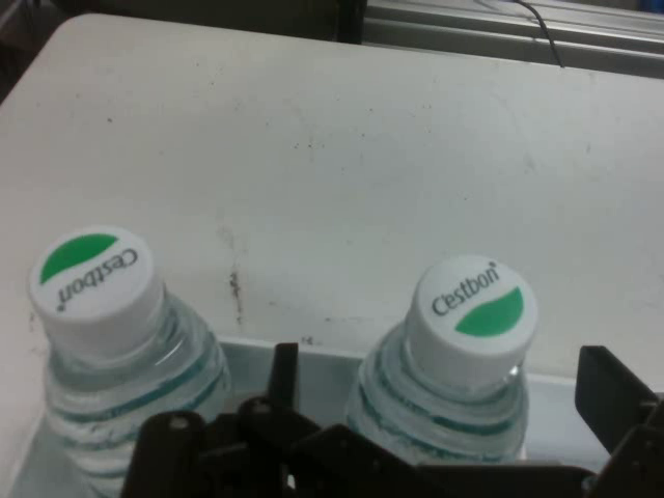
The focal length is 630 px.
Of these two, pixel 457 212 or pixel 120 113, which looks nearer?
pixel 457 212

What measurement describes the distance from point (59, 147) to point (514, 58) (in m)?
0.498

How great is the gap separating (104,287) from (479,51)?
0.644 metres

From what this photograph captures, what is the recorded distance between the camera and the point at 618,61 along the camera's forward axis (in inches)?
27.38

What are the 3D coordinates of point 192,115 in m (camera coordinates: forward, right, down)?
(0.489, -0.109, -0.103)

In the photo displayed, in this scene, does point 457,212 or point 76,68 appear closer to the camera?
point 457,212

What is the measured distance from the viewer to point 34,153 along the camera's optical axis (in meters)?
0.456

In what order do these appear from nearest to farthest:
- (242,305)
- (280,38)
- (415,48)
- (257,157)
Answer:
(242,305) < (257,157) < (280,38) < (415,48)

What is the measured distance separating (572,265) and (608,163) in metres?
0.109

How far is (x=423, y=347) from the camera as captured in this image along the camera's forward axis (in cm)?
16.4

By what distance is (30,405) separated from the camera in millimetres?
337

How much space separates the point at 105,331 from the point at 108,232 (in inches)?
1.07

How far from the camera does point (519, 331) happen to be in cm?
15.6

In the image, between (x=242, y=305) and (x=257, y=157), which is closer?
(x=242, y=305)

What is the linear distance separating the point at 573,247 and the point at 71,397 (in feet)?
1.099

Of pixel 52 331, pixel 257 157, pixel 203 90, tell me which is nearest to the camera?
pixel 52 331

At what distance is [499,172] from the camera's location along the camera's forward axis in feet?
1.516

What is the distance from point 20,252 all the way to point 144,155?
11.0 centimetres

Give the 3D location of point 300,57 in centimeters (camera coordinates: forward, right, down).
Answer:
(54.2, -2.8, -16.5)

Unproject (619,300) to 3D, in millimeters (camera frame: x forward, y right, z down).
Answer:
(394, 179, 32)

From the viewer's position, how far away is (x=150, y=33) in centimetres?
55.6

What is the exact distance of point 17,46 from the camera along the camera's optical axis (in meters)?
0.740

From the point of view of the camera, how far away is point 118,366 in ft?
0.571
